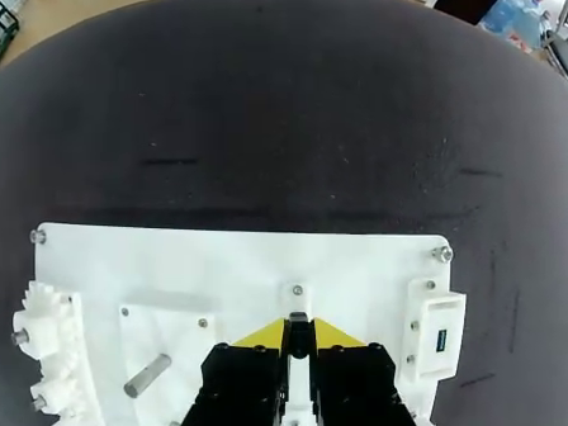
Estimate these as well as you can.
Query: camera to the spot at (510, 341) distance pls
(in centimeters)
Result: 13.7
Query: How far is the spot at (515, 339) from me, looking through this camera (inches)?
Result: 5.4
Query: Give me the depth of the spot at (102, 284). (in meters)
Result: 0.137
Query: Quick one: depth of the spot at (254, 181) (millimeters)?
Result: 153
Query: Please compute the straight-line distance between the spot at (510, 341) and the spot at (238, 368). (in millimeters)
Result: 210
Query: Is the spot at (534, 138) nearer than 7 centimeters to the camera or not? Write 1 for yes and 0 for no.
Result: 0
